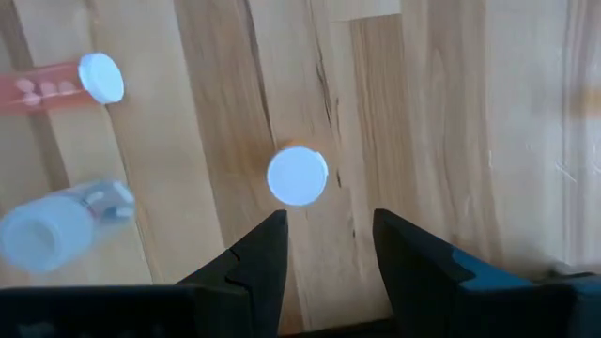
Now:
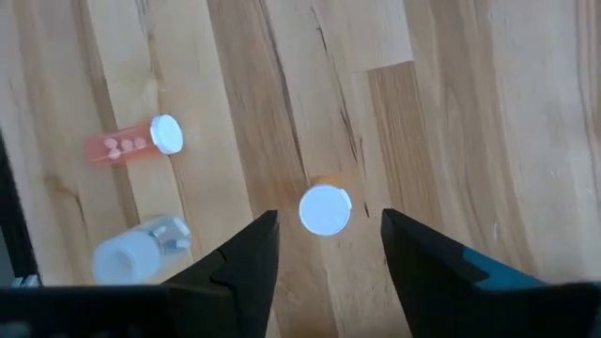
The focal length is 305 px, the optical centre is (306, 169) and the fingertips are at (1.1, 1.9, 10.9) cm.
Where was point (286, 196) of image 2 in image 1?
[251, 161]
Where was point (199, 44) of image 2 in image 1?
out of view
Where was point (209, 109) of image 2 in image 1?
[158, 51]
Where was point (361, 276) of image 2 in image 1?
[328, 248]
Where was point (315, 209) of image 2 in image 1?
[286, 176]
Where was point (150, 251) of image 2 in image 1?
[81, 222]
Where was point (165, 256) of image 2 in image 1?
[101, 228]
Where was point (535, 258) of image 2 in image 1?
[501, 233]
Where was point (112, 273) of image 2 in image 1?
[26, 249]
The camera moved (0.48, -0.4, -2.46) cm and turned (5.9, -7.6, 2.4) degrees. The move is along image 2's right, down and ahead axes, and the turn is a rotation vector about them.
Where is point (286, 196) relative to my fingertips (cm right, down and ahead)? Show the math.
Same point in image 1: (251, 161)
Lens distortion: small
With the camera's turn undone = (251, 161) rotated by (-5.9, 7.6, -2.4) degrees = (292, 194)
Parallax in x = 292 - 286 = 6 px, too small to triangulate
Depth by eye ≈ 22.3 cm
Right of the camera = (x - centre x) * depth / focal length = (286 - 306) * 22.3 / 305 = -1.5 cm
Down from the camera = (y - centre y) * depth / focal length = (196 - 169) * 22.3 / 305 = 2.0 cm
Offset = (right, down, depth) - fingertips = (-1.5, 2.0, 22.3) - (1.1, 1.9, 10.9) = (-2.6, 0.1, 11.4) cm
Is that point where the fingertips would close? no
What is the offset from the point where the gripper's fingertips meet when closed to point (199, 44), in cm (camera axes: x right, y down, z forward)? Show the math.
Same point in image 1: out of view, so can't triangulate
Depth by eye ≈ 21.8 cm
Right of the camera = (x - centre x) * depth / focal length = (199 - 306) * 21.8 / 305 = -7.6 cm
Down from the camera = (y - centre y) * depth / focal length = (44 - 169) * 21.8 / 305 = -8.9 cm
Offset = (right, down, depth) - fingertips = (-7.6, -8.9, 21.8) - (1.1, 1.9, 10.9) = (-8.7, -10.8, 10.9) cm
Is that point where the fingertips would close? no
